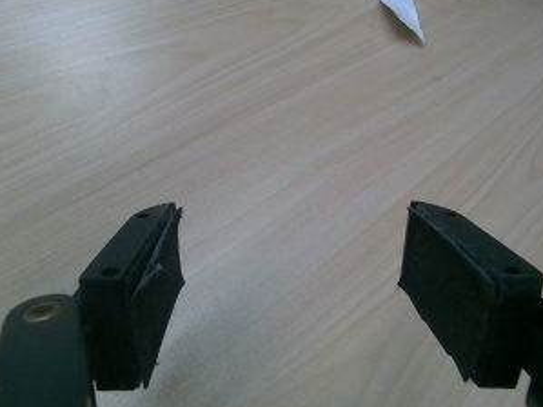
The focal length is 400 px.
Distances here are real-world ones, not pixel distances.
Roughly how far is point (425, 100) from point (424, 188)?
0.07 m

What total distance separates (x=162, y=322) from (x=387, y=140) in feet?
0.55

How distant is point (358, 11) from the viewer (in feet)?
0.93

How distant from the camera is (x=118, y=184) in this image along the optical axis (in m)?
0.17

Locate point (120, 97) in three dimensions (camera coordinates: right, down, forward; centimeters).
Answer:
(-7.6, -5.4, 19.6)

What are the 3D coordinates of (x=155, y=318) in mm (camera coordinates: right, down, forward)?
(-25, 24, 82)

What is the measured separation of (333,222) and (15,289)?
130 mm

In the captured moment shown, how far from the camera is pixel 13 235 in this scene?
14.8cm

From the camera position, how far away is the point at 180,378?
13.4cm

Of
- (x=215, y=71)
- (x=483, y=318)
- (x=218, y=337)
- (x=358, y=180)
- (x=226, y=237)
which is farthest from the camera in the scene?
(x=215, y=71)

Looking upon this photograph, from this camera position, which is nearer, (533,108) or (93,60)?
(93,60)

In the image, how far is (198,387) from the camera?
0.13m

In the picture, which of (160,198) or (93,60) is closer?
(160,198)

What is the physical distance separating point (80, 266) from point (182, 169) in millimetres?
60

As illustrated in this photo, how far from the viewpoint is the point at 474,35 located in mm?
295

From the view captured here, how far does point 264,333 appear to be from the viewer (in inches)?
5.83

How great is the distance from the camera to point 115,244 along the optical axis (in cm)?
7.9

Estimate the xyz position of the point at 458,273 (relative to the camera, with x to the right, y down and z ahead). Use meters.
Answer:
(0.036, 0.014, 0.078)

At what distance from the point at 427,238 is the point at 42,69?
7.87 inches

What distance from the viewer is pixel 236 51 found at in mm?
233

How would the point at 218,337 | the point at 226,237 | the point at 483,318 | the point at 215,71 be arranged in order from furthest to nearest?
the point at 215,71 → the point at 226,237 → the point at 218,337 → the point at 483,318

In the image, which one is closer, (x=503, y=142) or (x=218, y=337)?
(x=218, y=337)

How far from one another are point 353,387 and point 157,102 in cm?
15.8
